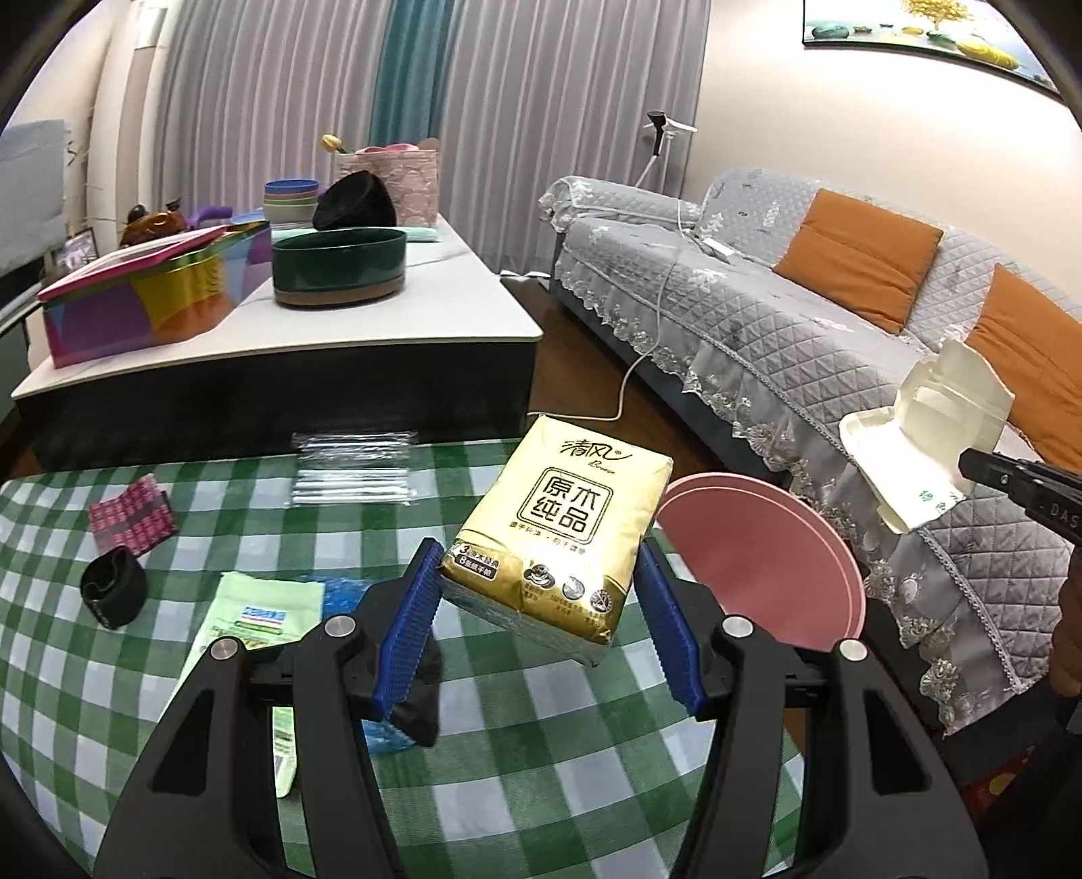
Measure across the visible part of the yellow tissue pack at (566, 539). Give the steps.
True size ≈ 4.7 cm
Endpoints: (476, 507), (633, 563)
Size in pixels = √((633 - 476)² + (563 - 507)²) = 167 px
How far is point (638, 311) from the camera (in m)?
1.085
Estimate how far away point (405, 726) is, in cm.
15.8
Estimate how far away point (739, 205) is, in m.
1.425
